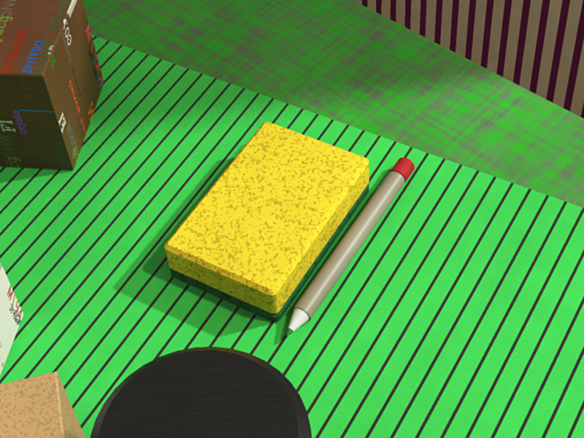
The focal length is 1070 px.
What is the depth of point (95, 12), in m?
0.671
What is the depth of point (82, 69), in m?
0.588
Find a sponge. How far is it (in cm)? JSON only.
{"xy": [269, 220], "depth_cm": 52.0}
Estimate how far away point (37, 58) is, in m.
0.539
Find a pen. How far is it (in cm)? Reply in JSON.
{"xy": [350, 244], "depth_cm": 52.7}
